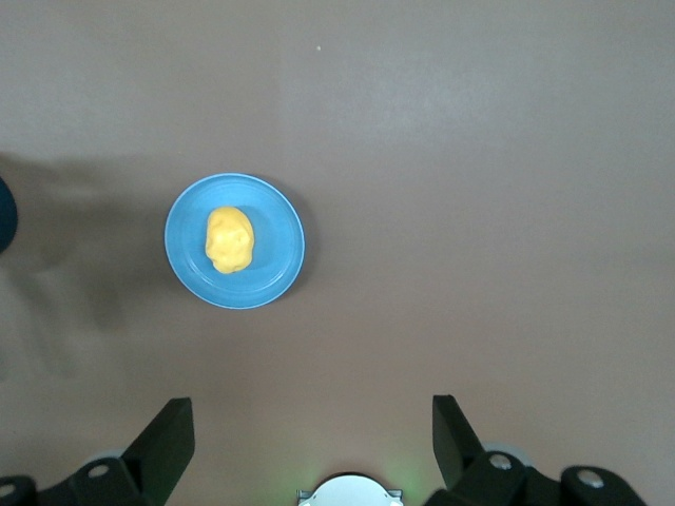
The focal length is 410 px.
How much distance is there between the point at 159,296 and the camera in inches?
24.86

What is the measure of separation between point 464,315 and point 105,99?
0.608 metres

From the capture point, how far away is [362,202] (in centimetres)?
59.3

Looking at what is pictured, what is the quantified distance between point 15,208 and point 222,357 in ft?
1.225

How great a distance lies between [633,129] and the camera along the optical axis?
565mm

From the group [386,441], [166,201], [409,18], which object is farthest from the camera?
[386,441]

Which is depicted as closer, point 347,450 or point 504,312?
point 504,312

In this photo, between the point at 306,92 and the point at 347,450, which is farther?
the point at 347,450

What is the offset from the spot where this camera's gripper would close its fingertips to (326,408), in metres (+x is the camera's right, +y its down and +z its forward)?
(-0.012, 0.198, 0.518)

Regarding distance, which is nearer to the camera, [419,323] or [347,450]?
[419,323]

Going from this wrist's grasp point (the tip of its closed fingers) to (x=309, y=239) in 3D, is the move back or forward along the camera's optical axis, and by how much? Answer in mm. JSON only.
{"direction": "forward", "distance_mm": 443}

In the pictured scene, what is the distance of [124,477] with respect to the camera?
10.1 centimetres

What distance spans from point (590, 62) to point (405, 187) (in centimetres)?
29.4

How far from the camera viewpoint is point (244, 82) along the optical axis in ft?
1.807

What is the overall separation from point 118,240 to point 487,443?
0.684 metres

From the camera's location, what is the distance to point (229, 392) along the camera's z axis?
26.57 inches

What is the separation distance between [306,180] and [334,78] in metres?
0.143

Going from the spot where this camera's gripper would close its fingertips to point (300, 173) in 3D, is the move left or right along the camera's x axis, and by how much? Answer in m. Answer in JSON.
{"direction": "left", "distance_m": 0.046}

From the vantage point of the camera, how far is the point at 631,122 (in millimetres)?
563

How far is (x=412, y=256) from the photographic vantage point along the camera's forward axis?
61.4 cm

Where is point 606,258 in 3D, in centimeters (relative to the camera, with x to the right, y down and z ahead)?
(40.4, 0.6, 61.3)

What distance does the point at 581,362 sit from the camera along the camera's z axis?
2.161ft

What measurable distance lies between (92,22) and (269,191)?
12.44 inches

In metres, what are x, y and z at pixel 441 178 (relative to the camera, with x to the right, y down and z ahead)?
(0.145, -0.109, 0.584)

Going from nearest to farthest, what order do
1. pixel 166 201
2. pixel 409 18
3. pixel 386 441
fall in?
pixel 409 18
pixel 166 201
pixel 386 441

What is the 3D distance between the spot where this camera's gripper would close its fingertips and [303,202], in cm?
45.2

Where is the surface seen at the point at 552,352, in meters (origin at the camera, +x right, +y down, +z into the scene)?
(0.342, 0.158, 0.654)
